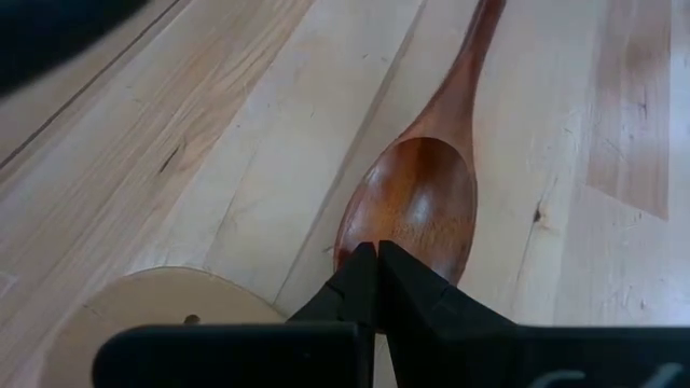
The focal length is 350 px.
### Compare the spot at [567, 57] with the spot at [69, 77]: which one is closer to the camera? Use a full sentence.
Between the spot at [567, 57] and the spot at [69, 77], the one closer to the camera is the spot at [69, 77].

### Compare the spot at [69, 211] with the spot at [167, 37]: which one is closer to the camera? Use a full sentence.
Between the spot at [69, 211] and the spot at [167, 37], the one closer to the camera is the spot at [69, 211].

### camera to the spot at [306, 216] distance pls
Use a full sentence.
The z-distance from the camera to the spot at [306, 216] is 0.120 metres.

